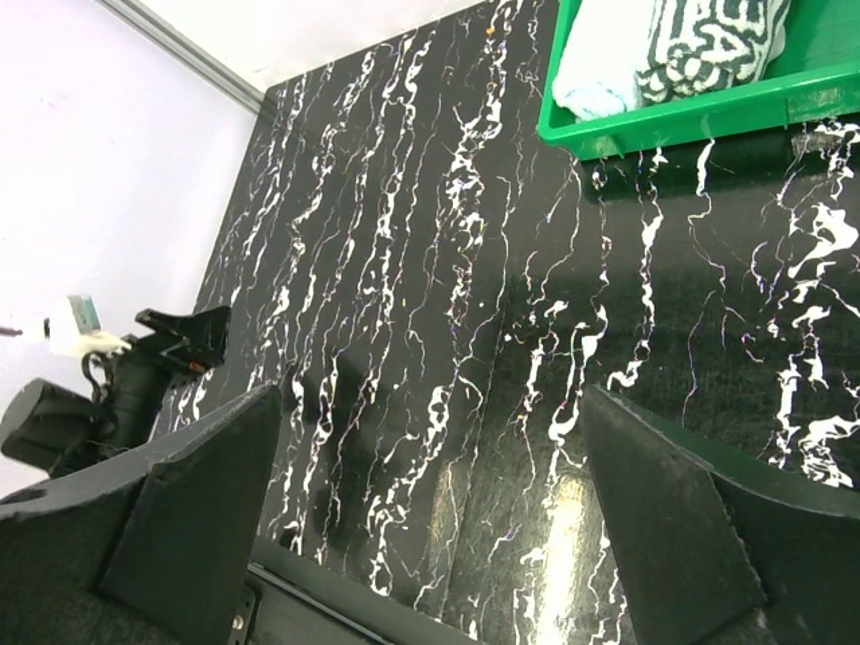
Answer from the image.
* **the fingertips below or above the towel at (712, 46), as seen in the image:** Below.
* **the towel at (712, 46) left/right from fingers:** 0.201 m to the right.
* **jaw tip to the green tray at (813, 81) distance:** 0.368 m.
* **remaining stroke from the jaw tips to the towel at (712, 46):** 0.310 m.
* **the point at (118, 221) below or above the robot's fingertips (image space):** Above.
